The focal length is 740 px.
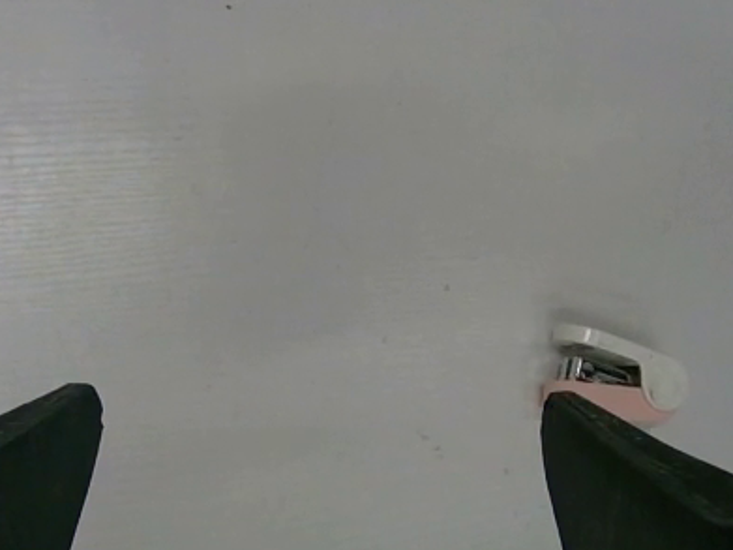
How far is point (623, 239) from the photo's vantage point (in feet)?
1.24

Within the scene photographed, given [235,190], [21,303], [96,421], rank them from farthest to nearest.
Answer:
[235,190] > [21,303] > [96,421]

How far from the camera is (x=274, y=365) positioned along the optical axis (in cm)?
31.3

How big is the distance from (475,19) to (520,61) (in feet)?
0.10

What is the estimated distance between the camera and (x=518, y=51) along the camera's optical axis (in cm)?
37.8

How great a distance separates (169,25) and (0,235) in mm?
117

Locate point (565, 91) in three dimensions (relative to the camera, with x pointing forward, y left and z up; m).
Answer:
(0.383, -0.101, 0.093)

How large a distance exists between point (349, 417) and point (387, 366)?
2.8cm

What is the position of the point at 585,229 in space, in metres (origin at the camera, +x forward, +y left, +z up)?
(0.372, -0.110, 0.022)

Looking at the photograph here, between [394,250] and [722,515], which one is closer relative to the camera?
[722,515]

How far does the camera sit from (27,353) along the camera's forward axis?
284mm

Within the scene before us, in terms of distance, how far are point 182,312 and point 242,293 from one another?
2.7cm

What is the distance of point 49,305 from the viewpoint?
0.29m

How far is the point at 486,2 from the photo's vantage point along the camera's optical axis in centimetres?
37.7

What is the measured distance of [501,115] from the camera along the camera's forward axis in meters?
0.37

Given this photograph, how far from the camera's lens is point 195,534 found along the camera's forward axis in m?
0.29

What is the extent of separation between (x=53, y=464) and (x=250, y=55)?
0.813 ft

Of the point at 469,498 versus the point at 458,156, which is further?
the point at 458,156

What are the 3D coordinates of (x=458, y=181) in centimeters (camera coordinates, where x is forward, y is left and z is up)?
(35.5, -4.4, 4.4)

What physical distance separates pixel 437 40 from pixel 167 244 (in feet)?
0.54

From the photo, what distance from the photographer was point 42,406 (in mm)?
126

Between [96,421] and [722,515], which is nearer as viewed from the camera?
[722,515]

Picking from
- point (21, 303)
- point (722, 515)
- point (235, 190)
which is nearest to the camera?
point (722, 515)
